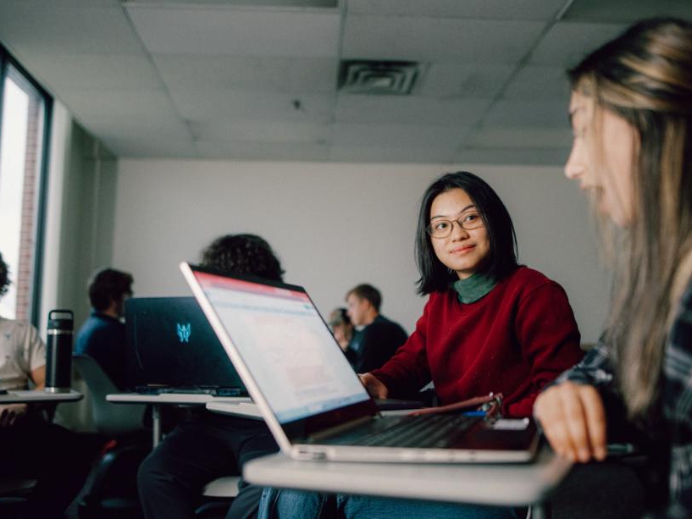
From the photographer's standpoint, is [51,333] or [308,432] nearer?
[308,432]

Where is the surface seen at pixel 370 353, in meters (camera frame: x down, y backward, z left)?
(0.47, -3.30, -0.12)

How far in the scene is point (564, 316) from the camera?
1369mm

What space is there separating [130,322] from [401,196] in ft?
15.3

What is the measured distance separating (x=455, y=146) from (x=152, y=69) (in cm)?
272

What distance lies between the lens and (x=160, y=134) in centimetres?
565

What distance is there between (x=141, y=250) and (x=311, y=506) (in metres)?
5.38

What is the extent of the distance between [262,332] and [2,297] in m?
2.37

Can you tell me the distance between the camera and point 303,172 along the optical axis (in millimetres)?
6479

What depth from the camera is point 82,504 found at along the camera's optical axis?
243 centimetres

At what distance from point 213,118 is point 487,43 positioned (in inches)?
91.6

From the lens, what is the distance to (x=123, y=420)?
2.91 metres

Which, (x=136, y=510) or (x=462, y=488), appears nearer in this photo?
(x=462, y=488)

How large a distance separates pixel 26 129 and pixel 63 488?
3671mm

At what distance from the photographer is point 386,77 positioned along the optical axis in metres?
4.39

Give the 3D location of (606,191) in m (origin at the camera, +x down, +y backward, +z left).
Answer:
(-0.08, -0.81, -0.32)

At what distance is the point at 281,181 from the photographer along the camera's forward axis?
645 centimetres

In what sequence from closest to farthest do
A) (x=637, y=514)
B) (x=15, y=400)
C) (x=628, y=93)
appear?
(x=628, y=93)
(x=15, y=400)
(x=637, y=514)

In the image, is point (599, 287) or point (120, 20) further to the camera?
point (599, 287)

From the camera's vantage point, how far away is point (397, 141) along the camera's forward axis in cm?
579

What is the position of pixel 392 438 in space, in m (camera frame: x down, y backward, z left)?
(0.22, -0.83, -0.06)

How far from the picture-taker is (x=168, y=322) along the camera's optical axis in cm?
206

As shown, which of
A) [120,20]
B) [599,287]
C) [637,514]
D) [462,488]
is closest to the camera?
[462,488]
